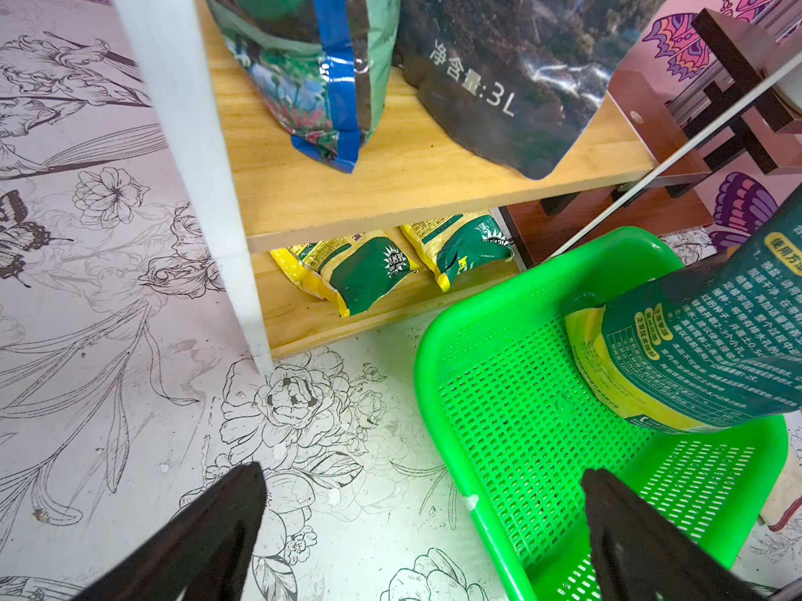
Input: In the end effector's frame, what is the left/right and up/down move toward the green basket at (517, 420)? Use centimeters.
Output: The alignment correction needed for the green basket at (517, 420) in the gripper frame is 10.0 cm right and 18.4 cm down.
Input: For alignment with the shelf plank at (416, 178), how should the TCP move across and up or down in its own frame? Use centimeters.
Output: In gripper coordinates, pointing the fingers straight at the shelf plank at (416, 178) calls for a shift of 0.3 cm left and 6.1 cm up.
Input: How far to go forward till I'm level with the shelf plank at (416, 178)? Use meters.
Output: 0.108 m in the pointing direction.
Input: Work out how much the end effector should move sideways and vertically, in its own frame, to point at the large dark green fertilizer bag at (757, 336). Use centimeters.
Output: Move the gripper 23.3 cm right and 4.2 cm down.
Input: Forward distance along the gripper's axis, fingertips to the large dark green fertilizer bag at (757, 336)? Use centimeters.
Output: 13.4 cm ahead.
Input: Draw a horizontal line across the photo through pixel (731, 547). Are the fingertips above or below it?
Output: In the photo, the fingertips are above pixel (731, 547).
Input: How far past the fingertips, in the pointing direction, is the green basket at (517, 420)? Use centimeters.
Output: Close to 20.1 cm.
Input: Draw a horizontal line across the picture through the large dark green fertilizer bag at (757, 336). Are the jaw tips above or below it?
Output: In the picture, the jaw tips are below the large dark green fertilizer bag at (757, 336).
